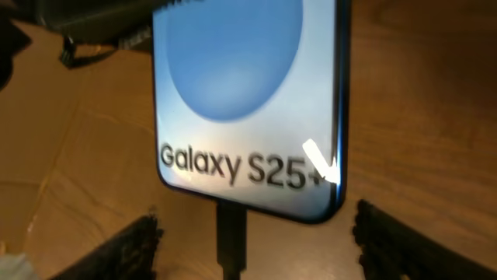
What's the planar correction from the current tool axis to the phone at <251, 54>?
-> 2 millimetres right / 63 millimetres up
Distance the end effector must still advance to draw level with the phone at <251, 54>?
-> 7 millimetres
